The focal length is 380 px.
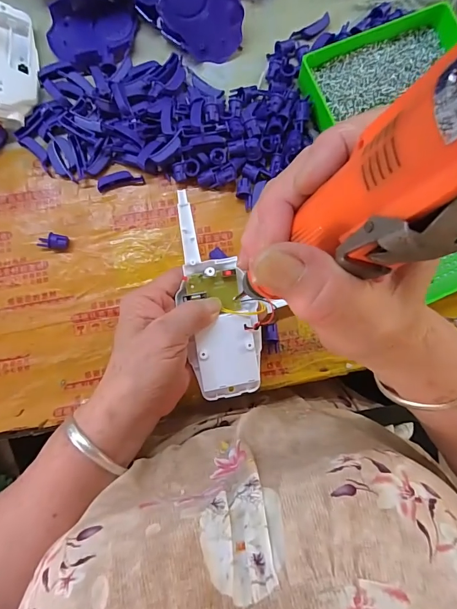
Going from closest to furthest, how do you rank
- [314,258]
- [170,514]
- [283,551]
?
1. [314,258]
2. [283,551]
3. [170,514]

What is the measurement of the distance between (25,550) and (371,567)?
214 millimetres

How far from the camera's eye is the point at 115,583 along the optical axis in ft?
0.601

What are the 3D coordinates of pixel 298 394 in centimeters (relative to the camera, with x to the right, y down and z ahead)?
(6.6, 8.4, 36.1)

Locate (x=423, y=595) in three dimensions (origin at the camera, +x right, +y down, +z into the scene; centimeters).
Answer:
(8.2, 12.3, 16.8)

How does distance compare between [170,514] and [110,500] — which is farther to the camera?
[110,500]

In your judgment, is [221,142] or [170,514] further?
[221,142]

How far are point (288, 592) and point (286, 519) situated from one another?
3.2cm

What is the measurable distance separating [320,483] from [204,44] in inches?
15.25

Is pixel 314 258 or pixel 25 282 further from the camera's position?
pixel 25 282

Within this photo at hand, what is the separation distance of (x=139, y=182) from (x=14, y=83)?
138 millimetres

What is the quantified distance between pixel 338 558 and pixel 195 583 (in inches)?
2.66

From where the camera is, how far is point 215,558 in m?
0.194

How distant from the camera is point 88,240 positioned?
13.51 inches

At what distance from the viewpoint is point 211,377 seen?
0.297m

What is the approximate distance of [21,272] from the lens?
34.2 cm

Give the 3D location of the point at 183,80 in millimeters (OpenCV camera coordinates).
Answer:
(-43, -214, 351)

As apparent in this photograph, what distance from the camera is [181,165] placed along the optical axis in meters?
0.343

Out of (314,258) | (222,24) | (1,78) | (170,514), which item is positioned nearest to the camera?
(314,258)

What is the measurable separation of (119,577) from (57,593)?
0.033 meters

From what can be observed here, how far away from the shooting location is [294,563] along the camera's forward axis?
186mm

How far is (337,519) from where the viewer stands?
19.5 centimetres

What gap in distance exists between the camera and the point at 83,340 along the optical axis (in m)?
0.340
